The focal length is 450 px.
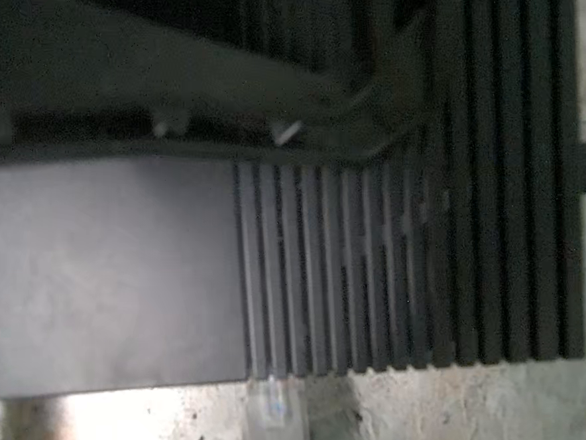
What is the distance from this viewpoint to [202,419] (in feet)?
0.303

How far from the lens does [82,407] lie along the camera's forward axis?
0.091 meters

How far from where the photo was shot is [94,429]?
0.092m

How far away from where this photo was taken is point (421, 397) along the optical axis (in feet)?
0.307

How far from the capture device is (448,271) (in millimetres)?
66

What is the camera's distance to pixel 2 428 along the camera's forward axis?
9.1cm

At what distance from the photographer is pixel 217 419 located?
0.092 m

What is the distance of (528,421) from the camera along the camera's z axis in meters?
0.094

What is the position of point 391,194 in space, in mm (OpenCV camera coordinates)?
(14, -3, 67)

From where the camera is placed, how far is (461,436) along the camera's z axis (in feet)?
0.308

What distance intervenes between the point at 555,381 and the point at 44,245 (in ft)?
0.336

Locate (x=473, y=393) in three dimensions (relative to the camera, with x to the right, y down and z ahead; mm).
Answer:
(38, 35, 94)

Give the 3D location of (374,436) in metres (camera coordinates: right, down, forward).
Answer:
(0.017, 0.044, 0.093)
